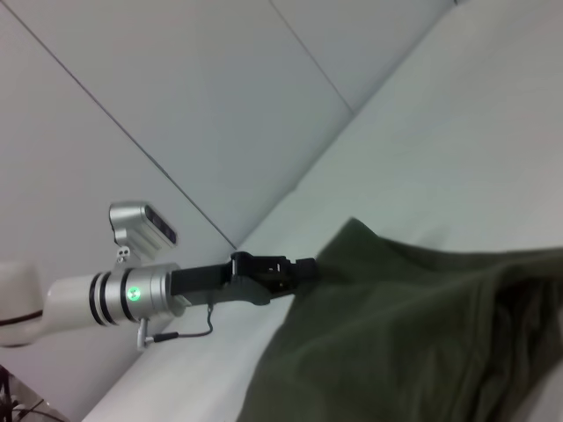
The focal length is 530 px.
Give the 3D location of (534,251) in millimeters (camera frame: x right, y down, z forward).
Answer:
(197, 31, 429)

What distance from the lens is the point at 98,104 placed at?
894 millimetres

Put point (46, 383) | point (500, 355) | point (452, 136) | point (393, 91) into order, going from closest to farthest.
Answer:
point (500, 355)
point (452, 136)
point (46, 383)
point (393, 91)

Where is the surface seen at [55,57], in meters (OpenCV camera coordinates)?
(-0.373, -0.251, 0.869)

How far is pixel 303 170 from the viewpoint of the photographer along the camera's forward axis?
41.70 inches

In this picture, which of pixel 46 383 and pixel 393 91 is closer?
pixel 46 383

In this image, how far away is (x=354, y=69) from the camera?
1121mm

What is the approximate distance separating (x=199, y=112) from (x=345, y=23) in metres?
0.38

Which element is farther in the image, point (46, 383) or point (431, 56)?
point (431, 56)

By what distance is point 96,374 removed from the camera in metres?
0.87

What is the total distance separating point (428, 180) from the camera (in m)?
0.65

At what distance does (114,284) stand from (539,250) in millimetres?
401

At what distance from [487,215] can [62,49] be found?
28.09 inches

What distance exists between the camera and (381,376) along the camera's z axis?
0.41m

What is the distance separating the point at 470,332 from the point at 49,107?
74.2 cm

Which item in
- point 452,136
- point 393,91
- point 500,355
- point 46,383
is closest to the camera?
point 500,355

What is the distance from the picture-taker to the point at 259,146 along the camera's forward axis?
40.11 inches

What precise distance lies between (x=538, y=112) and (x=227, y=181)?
556mm

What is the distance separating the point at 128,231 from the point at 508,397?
0.42 meters

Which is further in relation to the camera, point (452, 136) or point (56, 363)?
point (56, 363)

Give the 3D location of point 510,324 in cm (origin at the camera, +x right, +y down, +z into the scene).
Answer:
(16.0, 8.0, 38.4)

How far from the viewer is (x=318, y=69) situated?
1082 mm

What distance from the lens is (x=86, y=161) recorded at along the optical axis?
88.4 centimetres
